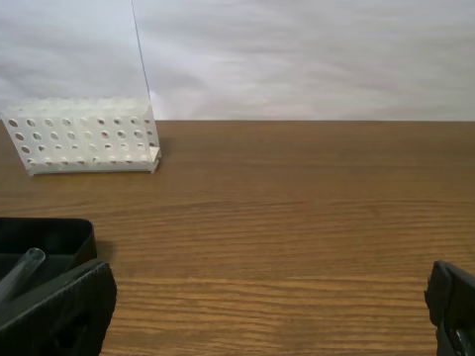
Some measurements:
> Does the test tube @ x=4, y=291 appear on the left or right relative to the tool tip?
Left.
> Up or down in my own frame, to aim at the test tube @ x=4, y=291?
Down.
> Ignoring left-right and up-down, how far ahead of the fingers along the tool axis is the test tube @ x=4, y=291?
13.0 cm.
